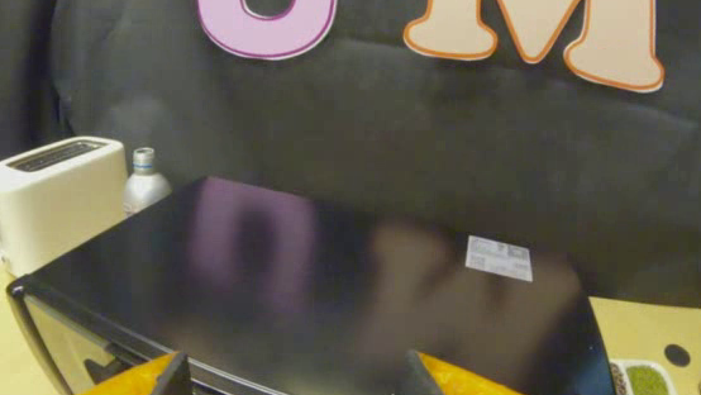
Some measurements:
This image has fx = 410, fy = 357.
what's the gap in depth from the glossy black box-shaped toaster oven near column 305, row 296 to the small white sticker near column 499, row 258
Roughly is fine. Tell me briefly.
6 cm more distance.
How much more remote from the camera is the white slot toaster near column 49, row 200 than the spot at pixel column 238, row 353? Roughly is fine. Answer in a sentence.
The white slot toaster near column 49, row 200 is farther by 23 cm.
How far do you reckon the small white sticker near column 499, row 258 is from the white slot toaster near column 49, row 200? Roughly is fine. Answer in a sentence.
It comes to 48 cm.
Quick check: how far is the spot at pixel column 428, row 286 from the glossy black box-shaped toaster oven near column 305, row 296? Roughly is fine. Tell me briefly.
Somewhere around 7 cm.
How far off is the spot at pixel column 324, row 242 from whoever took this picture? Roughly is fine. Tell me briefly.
Roughly 27 cm from the viewpoint.
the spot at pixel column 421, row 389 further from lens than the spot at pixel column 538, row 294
nope
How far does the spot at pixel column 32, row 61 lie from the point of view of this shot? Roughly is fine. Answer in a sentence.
It's roughly 58 cm from the lens.
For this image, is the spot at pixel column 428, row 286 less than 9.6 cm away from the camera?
nope
